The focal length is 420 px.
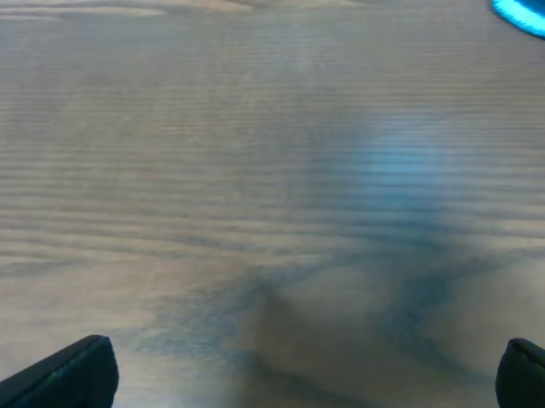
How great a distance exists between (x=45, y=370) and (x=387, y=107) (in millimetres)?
216

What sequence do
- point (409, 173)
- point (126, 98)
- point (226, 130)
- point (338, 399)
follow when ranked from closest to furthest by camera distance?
point (338, 399)
point (409, 173)
point (226, 130)
point (126, 98)

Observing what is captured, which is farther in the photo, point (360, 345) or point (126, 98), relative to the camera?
point (126, 98)

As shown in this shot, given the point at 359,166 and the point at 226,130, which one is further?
the point at 226,130

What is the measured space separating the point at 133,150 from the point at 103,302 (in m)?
0.089

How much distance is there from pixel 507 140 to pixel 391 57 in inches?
3.45

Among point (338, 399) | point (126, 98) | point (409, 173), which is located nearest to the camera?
point (338, 399)

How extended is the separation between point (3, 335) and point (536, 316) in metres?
0.251

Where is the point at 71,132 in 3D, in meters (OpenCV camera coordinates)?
(-0.120, -0.043, 0.259)

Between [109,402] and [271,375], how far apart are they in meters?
0.099

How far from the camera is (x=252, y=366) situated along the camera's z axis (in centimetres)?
18.6

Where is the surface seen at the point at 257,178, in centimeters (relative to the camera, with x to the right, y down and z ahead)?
(-0.8, -1.4, 23.0)

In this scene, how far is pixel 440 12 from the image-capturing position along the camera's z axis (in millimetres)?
273

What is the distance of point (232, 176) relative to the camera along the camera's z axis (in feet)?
0.763

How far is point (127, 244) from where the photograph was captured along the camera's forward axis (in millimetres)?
221

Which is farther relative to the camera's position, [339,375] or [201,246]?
[201,246]

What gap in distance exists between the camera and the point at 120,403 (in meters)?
0.186

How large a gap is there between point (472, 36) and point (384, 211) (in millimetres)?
140

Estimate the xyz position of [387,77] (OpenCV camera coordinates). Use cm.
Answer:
(7.1, -7.8, 25.2)

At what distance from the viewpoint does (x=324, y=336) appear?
18.8 centimetres

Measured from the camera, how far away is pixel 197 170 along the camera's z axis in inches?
9.33

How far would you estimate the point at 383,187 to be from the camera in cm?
21.9

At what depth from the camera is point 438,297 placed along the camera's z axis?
0.190 meters
